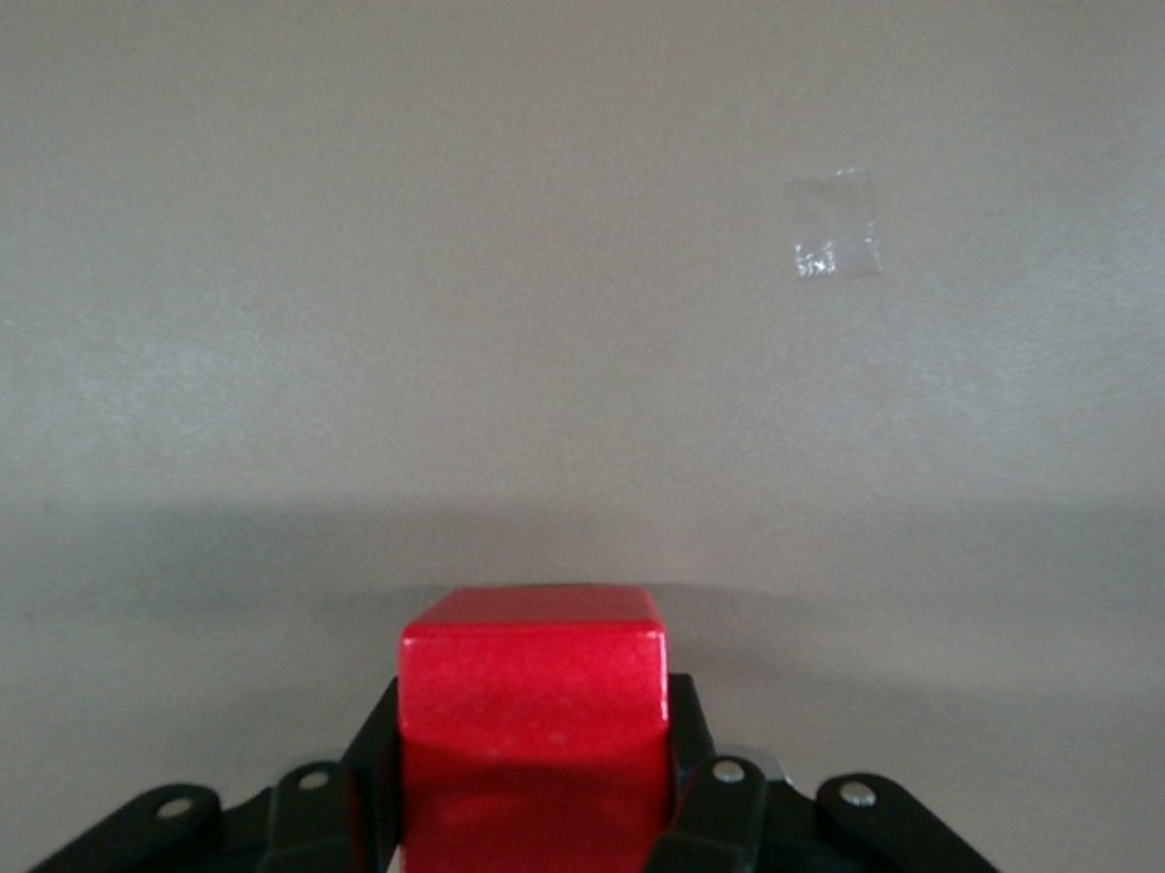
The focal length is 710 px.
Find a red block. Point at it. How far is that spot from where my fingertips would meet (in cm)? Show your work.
Where the fingertips would meet: at (544, 711), depth ≈ 16.4 cm
Red block: at (532, 686), depth ≈ 12.8 cm
Forward = object depth − fingertip depth = 12.8 − 16.4 = -3.6 cm
Right of the fingertips ≈ 0.0 cm
Down from the fingertips ≈ -1.8 cm
Total distance = √(forward² + right² + down²) = √((-3.6)² + 0.0² + (-1.8)²) = 4.0 cm
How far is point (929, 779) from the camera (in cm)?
18.9
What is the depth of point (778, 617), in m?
0.19
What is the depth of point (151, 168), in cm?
20.0
